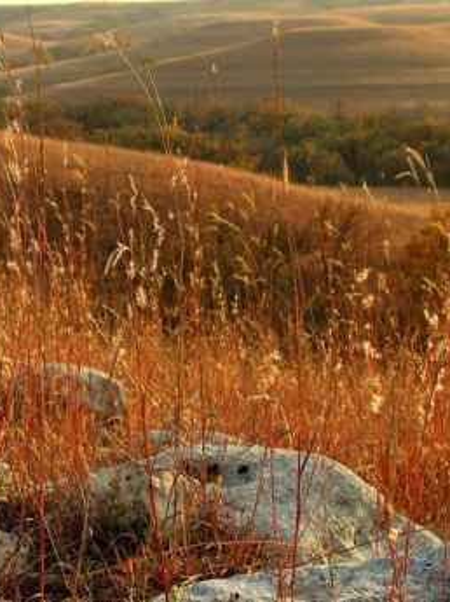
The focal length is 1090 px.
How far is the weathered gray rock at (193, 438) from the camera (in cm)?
353.9
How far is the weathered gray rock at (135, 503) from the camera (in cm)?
297.3
